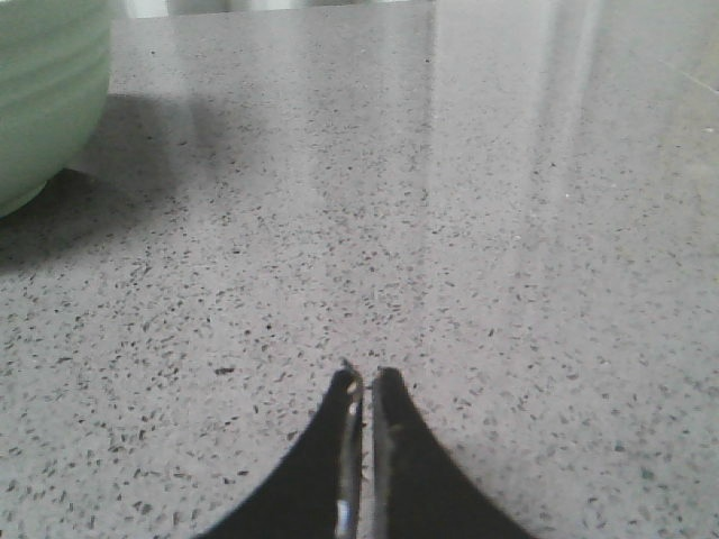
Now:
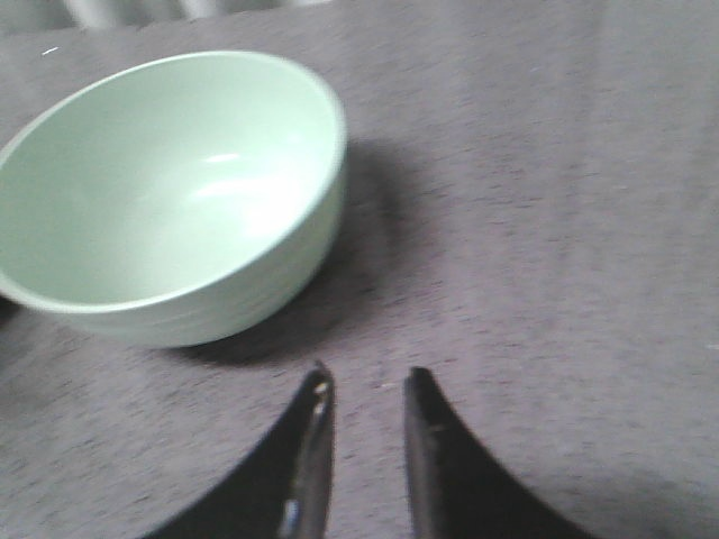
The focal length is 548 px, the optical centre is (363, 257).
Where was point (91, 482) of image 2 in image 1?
out of view
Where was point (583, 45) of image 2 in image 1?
[410, 37]
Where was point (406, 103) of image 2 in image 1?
[231, 72]
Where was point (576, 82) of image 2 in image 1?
[404, 57]
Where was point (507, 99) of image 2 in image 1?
[336, 67]
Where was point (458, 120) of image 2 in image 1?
[286, 81]
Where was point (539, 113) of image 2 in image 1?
[368, 75]
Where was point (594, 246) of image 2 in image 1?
[423, 155]
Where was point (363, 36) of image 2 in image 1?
[193, 34]
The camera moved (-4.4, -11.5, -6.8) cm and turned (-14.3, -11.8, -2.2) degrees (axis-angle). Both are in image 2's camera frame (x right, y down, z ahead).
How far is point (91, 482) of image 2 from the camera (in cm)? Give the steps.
Match in image 1: out of view, so can't triangulate
Estimated depth ≈ 27.8 cm
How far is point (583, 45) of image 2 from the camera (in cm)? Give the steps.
Match in image 1: (410, 37)
Lens distortion: small
With the camera's turn undone = (410, 37) rotated by (14.3, 11.8, 2.2) degrees = (558, -155)
Disparity in y = -155 - 45 = -200 px
Pixels from centre = -155 - 257 = -412 px
Depth = (focal length * move down - pixels from centre * move ahead) / disparity = (548 * (-11.5) - (-412) * (-6.8)) / (-200) = (-6302 - 2801.6) / (-200) = -9103.6 / (-200) = 45.5 cm
